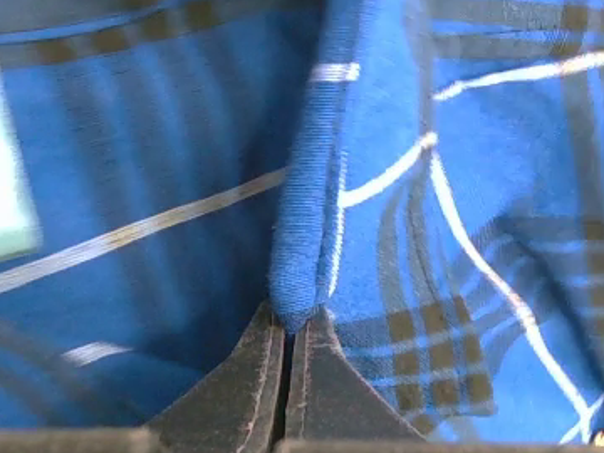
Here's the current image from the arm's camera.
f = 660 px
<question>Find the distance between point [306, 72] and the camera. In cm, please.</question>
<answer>14.3 cm</answer>
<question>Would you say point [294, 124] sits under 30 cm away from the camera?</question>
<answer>yes</answer>
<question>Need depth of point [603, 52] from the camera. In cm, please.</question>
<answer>17.2 cm</answer>
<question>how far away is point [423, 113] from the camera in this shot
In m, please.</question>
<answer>0.155 m</answer>
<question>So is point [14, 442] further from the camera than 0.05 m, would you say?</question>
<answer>no</answer>
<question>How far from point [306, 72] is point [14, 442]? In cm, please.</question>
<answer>11.9 cm</answer>
